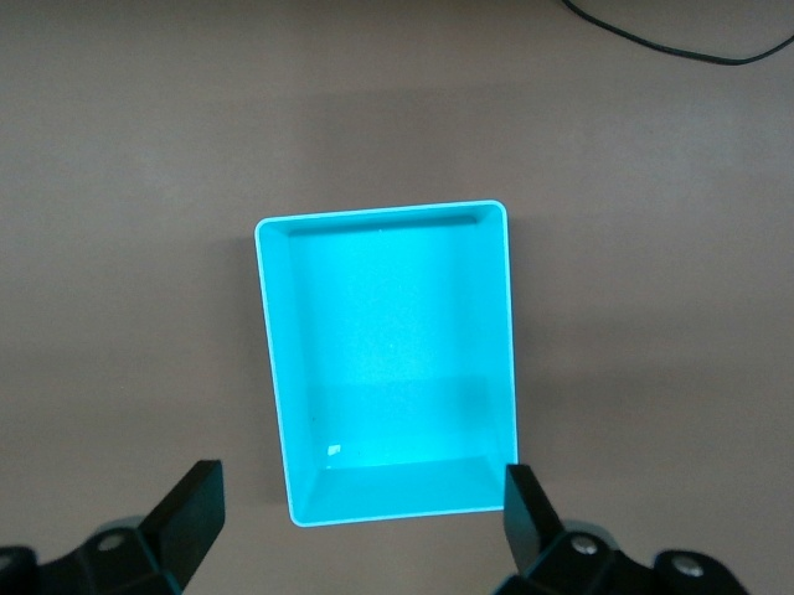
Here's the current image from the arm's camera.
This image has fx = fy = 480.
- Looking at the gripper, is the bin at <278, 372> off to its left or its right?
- Left
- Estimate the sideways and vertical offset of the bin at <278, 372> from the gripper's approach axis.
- 0.11m to the left, 0.05m down
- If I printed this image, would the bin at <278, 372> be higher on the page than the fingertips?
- Yes
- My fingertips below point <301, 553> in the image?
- No
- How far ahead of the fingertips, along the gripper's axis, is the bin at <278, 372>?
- About 0.31m
